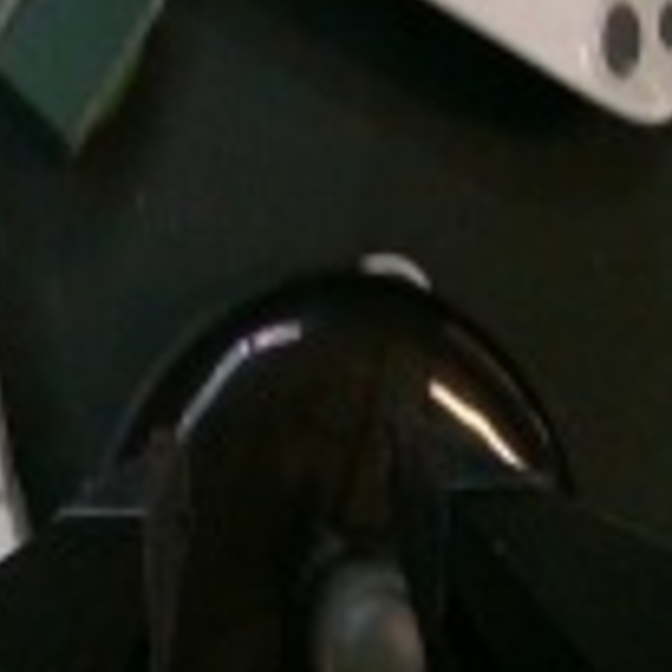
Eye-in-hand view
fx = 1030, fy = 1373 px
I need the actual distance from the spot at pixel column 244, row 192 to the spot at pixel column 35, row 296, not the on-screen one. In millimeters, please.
61 millimeters
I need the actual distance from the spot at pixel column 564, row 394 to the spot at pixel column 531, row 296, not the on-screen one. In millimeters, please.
24 millimeters
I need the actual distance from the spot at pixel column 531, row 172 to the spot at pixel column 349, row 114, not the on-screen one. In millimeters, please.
57 millimeters
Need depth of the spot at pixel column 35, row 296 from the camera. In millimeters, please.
Roughly 267 millimeters from the viewpoint.
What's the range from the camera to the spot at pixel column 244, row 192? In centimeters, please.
Maybe 28.4 centimeters.
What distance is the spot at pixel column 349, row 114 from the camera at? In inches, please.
It's 11.5 inches away.
